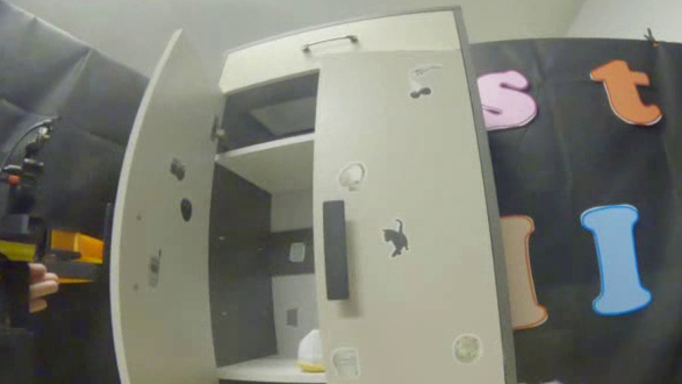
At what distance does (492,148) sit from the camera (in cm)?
100.3

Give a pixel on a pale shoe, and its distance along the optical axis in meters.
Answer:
[310,349], 0.574 meters

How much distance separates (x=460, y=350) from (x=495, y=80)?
3.212 ft

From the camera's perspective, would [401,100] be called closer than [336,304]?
No

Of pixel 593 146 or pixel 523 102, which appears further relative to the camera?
pixel 523 102

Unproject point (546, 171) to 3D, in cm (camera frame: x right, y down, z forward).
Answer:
(55.3, -8.3, 91.5)

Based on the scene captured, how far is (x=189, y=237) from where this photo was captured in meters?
0.63

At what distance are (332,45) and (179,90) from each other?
34.6 centimetres

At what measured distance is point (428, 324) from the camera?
482mm

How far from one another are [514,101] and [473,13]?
1575mm

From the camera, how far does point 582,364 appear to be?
699 mm

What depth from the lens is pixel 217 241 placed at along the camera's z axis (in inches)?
28.60

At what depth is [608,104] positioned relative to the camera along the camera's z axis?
36.05 inches

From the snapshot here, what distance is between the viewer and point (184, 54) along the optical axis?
2.114ft

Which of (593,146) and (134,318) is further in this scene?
(593,146)

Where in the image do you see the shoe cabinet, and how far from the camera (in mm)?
(338, 34), 803 mm

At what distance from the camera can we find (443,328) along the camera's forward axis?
18.62 inches

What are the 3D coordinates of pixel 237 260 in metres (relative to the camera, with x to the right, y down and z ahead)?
(-0.231, 0.155, 0.786)

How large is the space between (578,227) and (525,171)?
0.749 ft
